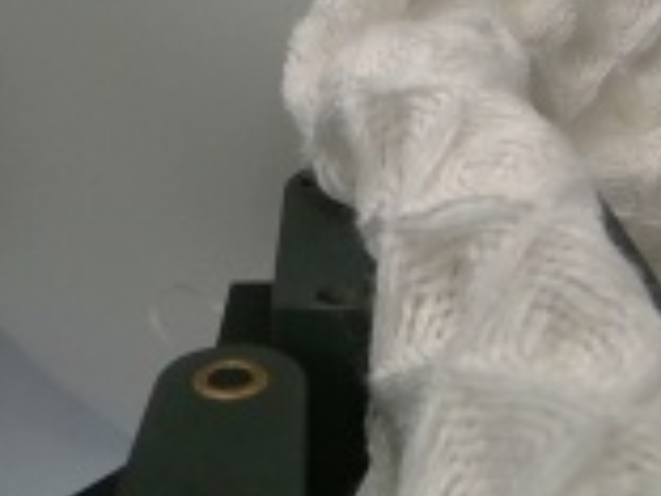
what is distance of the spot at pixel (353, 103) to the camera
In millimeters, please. roughly 89 mm
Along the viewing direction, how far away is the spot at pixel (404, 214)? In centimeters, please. roughly 8.0 cm
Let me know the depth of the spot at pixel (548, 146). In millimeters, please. roughly 82 mm
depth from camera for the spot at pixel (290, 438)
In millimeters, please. roughly 69 mm
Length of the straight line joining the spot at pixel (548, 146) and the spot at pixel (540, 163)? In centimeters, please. roughly 0.3 cm
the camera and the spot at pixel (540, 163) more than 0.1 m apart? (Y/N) N
